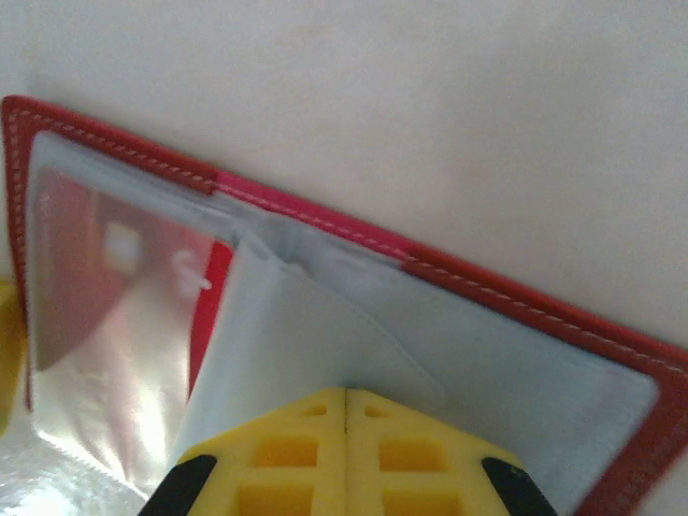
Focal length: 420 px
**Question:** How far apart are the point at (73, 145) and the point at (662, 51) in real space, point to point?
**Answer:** Straight-line distance, the point at (73, 145) to the point at (662, 51): 11.9 cm.

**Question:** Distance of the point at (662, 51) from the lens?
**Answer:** Relative to the camera, the point at (662, 51) sits at a depth of 6.2 cm.

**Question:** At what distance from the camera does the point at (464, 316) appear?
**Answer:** From the lens, the point at (464, 316) is about 8.3 cm away.

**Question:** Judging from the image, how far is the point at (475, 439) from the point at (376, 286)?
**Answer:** From the point at (475, 439) to the point at (376, 286) it is 3.3 cm.

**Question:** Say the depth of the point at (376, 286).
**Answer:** The point at (376, 286) has a depth from the camera of 8.6 cm.

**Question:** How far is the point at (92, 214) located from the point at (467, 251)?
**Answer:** Measured in 3D, the distance from the point at (92, 214) to the point at (467, 251) is 8.8 cm.

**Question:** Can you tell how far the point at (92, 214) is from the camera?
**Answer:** The point at (92, 214) is at a depth of 10.3 cm.

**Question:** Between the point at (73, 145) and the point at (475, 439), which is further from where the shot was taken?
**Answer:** In this photo, of the point at (475, 439) and the point at (73, 145), the more distant one is the point at (73, 145).

